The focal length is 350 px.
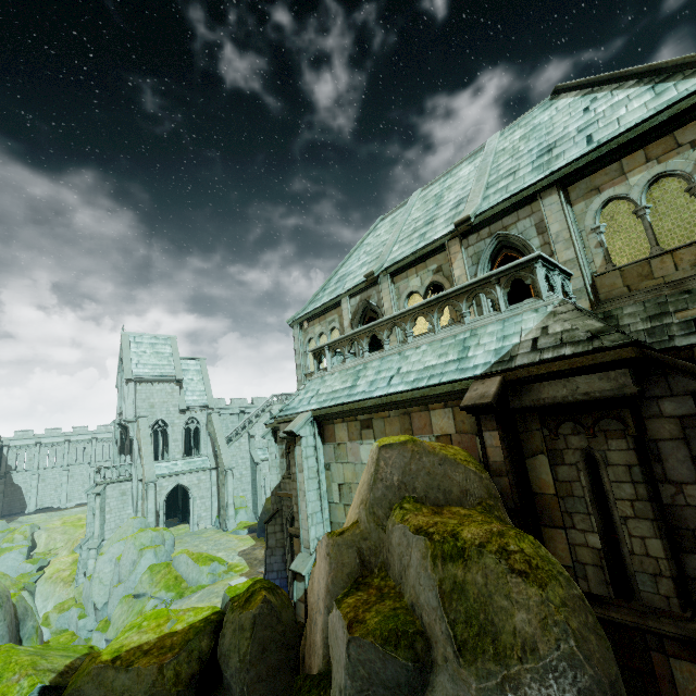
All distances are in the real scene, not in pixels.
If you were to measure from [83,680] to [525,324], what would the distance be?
1108cm

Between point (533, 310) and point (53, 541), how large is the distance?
5736 cm

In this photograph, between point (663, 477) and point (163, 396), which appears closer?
point (663, 477)

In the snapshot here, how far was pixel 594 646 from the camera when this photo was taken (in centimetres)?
357

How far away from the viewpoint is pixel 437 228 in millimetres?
13430

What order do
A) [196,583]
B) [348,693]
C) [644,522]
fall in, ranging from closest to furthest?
[348,693] → [644,522] → [196,583]

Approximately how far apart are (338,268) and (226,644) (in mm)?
17294

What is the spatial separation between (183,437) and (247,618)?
1352 inches

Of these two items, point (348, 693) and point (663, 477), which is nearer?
point (348, 693)

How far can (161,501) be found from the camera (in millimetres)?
33844

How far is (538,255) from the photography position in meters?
7.87

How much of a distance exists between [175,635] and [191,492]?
32.5 metres

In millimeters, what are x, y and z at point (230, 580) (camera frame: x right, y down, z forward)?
(-7051, 13875, 20797)

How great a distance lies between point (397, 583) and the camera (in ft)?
17.7

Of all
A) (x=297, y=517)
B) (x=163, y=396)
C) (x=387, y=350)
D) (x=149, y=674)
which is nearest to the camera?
(x=149, y=674)

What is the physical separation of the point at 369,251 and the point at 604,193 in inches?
438

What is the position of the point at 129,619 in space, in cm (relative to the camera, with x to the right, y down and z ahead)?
(-1301, 1619, 2077)

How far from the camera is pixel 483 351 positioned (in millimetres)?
8039

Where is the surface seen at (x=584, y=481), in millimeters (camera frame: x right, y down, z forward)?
(4298, 2421, 6324)

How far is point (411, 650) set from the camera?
4.27 metres

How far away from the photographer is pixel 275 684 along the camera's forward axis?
646 cm

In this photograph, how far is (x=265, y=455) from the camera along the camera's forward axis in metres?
42.4
